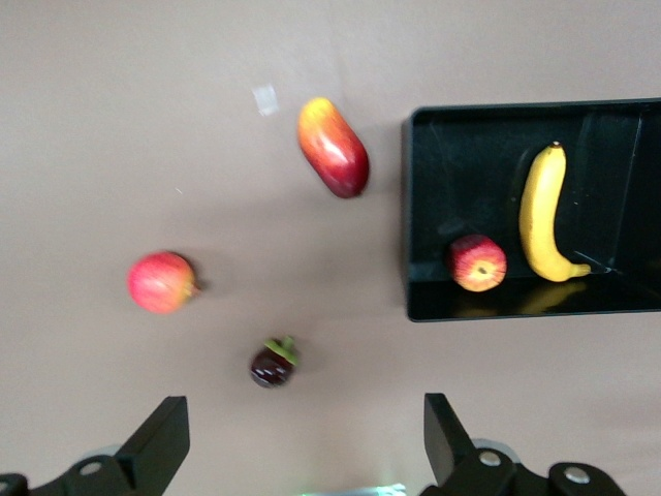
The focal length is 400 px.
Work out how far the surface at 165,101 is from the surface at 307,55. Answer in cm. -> 18.1 cm.
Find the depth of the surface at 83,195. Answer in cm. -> 51.9 cm.
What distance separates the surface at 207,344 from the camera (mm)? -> 591 mm.
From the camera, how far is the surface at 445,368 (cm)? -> 61.0 cm.
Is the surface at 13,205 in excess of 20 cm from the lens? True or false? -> True.
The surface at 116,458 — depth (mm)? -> 111 mm.
